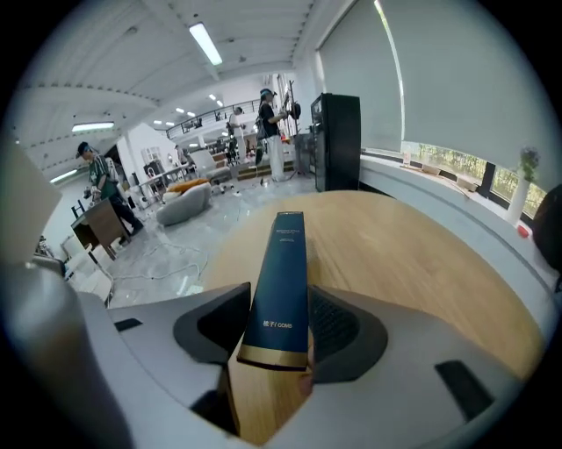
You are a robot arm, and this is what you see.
What's the z-distance of pixel [258, 343] from the camera (centimetres)? A rough figure will do. 7
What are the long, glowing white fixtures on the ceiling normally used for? Lighting
Depth of pixel [223, 167] from the viewer (centimetres)? A rough figure will do. 234
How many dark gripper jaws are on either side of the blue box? Two
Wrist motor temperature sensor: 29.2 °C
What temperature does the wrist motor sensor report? The wrist motor sensor reports 29.2 °C.
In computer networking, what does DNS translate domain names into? IP addresses
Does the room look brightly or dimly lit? Brightly
